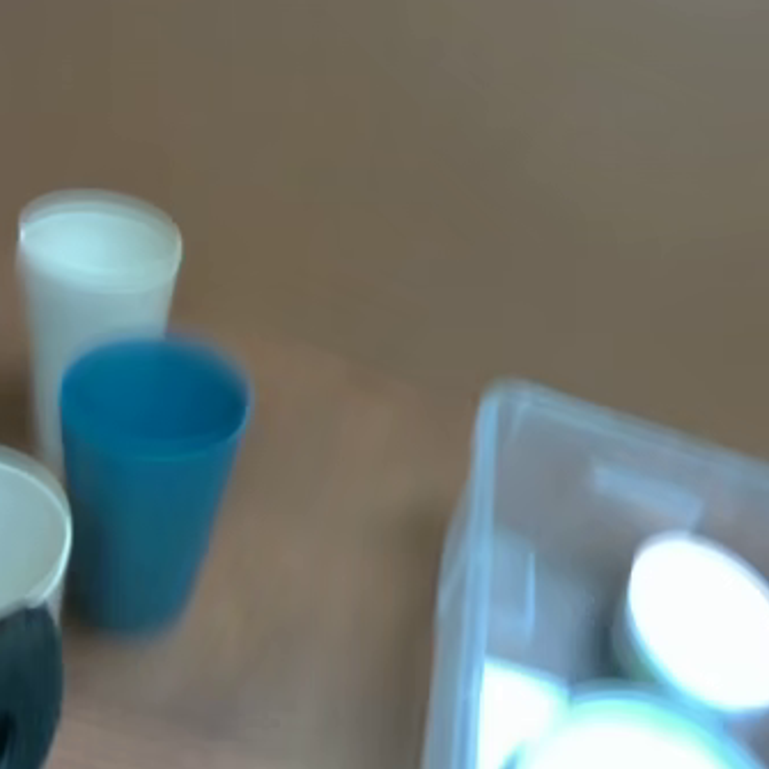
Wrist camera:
measured fingertip distance to the blue cup seen at (157, 393): 35 centimetres
depth to the container seen at (591, 480): 53 centimetres
L/R of the container seen at (591, 480) w.r.t. gripper: Right
